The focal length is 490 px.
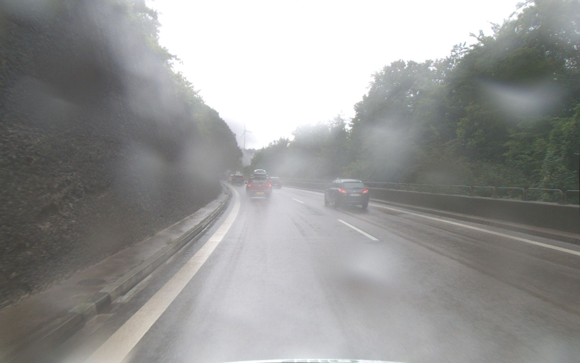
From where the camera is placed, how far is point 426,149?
165ft

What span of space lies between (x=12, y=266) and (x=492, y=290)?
606cm

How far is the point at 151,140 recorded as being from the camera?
13824 mm

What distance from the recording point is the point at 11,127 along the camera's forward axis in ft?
19.7

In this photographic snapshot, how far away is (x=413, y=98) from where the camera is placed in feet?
201

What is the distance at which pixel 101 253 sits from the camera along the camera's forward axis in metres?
7.65

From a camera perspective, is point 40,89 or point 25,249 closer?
point 25,249

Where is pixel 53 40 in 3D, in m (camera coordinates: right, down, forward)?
(-4.07, -2.22, 8.22)

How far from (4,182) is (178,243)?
5079 mm

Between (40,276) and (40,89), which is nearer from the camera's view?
(40,276)

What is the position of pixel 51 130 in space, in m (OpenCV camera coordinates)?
(-3.58, -0.67, 7.16)

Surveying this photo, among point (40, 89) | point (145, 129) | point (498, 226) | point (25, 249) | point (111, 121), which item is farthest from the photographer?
point (498, 226)

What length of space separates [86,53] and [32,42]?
98.9 inches

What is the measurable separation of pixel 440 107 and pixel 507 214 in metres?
35.9

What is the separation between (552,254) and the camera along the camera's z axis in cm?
1023

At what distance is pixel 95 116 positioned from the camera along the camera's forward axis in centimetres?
939

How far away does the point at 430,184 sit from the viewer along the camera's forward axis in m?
40.4

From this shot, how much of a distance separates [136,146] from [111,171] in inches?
96.5

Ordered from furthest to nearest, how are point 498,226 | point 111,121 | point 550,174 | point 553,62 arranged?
1. point 553,62
2. point 550,174
3. point 498,226
4. point 111,121

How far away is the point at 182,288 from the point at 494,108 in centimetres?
4286

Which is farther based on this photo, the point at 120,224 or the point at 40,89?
the point at 120,224

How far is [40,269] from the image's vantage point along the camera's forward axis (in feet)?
19.2

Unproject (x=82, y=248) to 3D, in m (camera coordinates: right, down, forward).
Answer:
(-3.12, 0.98, 7.17)
